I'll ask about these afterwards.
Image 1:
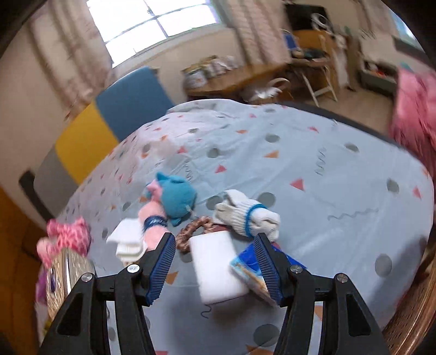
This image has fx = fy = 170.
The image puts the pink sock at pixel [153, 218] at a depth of 11.3 inches.
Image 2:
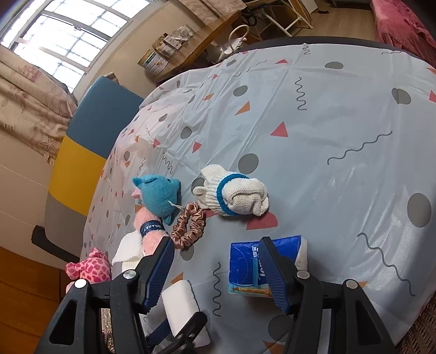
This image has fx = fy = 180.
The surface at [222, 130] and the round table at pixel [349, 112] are 7.9 inches apart.
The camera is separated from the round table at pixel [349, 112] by 6.1 inches.
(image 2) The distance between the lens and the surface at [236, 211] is 6.7 inches.
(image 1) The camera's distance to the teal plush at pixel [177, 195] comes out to 10.7 inches.
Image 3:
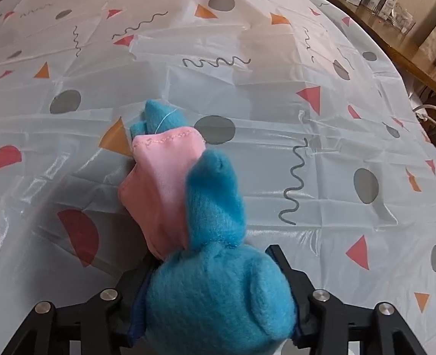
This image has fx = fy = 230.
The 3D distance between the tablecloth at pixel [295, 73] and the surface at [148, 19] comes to 6.7 inches.
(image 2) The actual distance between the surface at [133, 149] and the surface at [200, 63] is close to 22.2 inches.
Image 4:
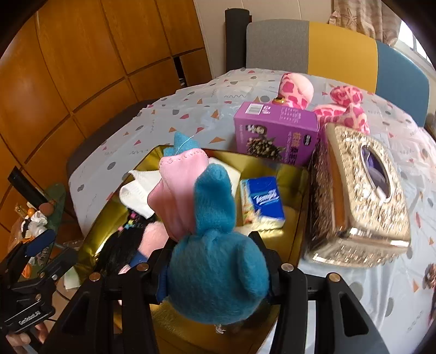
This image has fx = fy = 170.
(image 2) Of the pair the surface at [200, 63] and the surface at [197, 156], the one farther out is the surface at [200, 63].
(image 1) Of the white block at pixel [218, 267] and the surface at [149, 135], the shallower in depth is the white block at pixel [218, 267].
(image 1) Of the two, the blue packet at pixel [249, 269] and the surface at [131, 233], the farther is the surface at [131, 233].
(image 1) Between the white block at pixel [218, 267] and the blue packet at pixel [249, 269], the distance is 1.7 inches.
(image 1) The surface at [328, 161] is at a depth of 9.8 inches.
